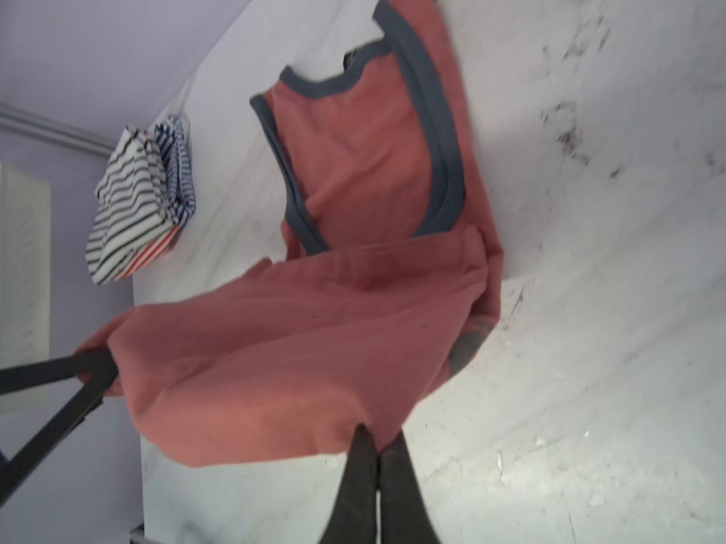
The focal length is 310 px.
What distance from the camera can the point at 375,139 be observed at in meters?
0.302

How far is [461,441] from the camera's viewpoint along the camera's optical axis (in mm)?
241

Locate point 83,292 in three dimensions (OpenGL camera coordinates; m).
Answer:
(-0.529, -0.036, -0.606)

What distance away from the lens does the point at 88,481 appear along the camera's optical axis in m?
0.555

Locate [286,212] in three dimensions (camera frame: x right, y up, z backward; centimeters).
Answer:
(-8.8, 6.5, -35.9)

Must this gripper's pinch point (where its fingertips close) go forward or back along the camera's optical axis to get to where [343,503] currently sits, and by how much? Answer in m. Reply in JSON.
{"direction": "back", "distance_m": 0.030}

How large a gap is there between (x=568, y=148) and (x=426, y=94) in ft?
0.401

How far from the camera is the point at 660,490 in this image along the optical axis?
6.80 inches

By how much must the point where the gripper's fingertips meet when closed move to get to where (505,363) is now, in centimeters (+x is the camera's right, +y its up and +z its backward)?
(10.3, -1.5, -12.9)

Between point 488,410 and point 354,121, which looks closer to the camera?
point 488,410

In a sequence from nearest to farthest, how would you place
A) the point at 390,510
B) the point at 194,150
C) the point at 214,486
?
the point at 390,510
the point at 214,486
the point at 194,150

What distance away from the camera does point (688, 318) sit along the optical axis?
0.168m

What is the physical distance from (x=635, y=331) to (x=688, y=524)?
101mm

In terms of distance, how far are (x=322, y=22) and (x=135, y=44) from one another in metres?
0.363

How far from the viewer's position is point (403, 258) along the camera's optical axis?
24.6 centimetres

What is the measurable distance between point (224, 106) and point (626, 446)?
1.889 feet

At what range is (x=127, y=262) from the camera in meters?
0.508

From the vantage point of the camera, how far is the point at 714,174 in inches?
6.43

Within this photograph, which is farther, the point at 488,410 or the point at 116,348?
the point at 488,410

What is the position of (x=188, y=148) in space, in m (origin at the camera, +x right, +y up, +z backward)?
(-0.295, 0.197, -0.528)

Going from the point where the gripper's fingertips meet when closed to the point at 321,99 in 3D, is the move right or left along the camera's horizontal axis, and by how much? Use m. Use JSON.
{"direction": "left", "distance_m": 0.050}

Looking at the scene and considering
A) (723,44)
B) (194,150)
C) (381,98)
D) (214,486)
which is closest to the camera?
(723,44)

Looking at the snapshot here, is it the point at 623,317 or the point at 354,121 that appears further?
the point at 354,121

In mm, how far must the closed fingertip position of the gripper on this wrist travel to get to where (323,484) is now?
279

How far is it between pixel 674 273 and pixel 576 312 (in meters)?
0.055

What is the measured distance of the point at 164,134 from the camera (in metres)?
0.514

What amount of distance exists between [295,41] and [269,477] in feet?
1.634
